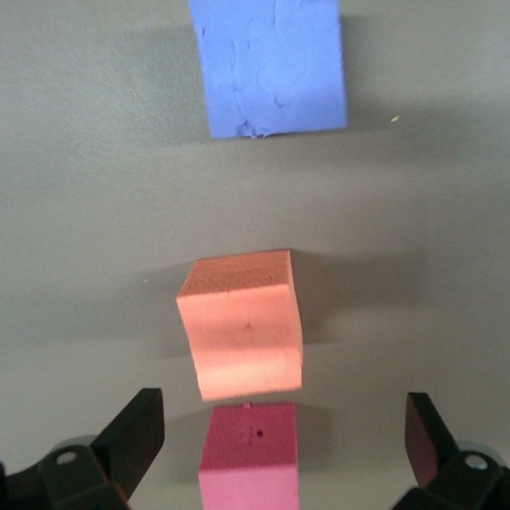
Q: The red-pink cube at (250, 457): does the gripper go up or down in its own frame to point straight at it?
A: down
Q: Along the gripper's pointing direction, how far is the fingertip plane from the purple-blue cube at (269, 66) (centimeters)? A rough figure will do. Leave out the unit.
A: 2
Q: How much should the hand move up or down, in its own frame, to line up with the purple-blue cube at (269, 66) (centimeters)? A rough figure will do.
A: 14 up
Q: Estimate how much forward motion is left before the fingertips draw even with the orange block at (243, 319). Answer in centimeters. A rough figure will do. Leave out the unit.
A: 5
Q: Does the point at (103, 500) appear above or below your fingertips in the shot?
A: below
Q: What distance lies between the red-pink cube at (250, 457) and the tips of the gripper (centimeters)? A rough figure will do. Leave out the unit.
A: 11
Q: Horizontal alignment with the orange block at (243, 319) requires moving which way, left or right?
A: left
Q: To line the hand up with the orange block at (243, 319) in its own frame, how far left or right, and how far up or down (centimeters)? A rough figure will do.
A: 3 left / 3 up
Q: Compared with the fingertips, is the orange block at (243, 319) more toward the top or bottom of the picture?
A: top
